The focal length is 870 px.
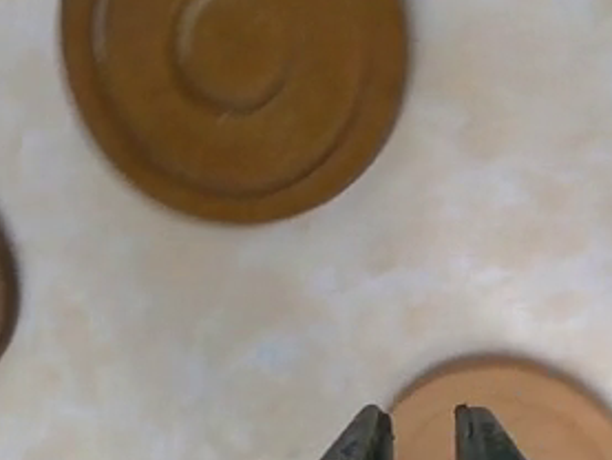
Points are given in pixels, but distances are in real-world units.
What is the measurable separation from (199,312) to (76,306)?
0.150 ft

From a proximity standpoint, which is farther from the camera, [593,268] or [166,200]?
[166,200]

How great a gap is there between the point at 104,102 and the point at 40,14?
0.129 ft

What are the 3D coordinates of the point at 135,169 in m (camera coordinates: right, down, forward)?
(-0.051, -0.018, 0.283)

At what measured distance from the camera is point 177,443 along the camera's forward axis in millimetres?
306

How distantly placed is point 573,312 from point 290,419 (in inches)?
3.97

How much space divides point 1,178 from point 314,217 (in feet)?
0.364

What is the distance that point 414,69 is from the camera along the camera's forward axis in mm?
259

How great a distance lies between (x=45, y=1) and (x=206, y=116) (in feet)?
0.221

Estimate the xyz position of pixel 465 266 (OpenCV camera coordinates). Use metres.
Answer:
(0.049, 0.011, 0.263)

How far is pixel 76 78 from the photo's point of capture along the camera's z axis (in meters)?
0.284

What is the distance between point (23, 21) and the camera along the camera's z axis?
11.82 inches

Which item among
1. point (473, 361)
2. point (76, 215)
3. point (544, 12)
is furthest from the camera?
point (76, 215)

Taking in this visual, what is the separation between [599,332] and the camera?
0.251 m

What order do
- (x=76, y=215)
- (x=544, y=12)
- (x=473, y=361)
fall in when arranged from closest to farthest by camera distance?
(x=544, y=12)
(x=473, y=361)
(x=76, y=215)

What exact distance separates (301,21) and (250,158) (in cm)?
4.3

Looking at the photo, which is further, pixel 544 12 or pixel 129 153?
pixel 129 153

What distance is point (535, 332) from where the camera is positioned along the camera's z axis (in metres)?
0.258

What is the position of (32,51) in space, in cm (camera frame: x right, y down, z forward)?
(-8.7, -5.7, 30.1)

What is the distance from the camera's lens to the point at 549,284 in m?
0.255

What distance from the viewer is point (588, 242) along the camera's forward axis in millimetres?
249

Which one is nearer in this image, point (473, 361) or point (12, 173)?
point (473, 361)

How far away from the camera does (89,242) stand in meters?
0.305
